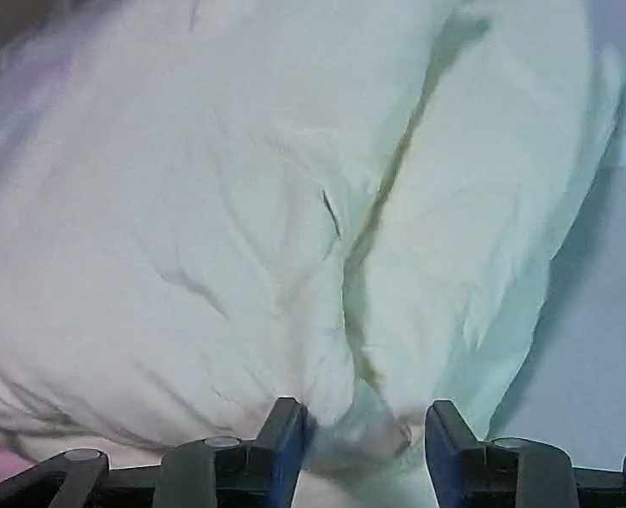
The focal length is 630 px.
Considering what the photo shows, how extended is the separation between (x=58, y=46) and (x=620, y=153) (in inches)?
23.65

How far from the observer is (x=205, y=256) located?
0.635 feet

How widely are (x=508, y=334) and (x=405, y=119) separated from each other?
80 mm

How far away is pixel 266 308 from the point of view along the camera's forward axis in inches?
6.48

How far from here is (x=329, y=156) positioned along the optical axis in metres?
0.20

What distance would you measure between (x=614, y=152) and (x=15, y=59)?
681 mm

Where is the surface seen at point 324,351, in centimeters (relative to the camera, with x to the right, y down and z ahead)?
(0.3, 2.3, 15.0)

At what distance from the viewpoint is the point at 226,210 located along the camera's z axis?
20.2cm

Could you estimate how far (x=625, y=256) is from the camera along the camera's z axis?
0.812 feet

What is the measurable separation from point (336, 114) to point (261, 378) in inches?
3.86

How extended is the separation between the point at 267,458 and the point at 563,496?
0.05 m

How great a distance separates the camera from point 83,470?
3.37 inches

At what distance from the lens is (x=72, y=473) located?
0.277 ft

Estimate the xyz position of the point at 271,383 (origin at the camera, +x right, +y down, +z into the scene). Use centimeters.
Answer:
(-1.0, 3.1, 15.2)

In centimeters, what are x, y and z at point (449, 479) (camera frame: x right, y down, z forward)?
(2.2, 3.7, 9.8)

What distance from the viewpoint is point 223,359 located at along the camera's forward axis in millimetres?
160

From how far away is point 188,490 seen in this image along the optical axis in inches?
3.21
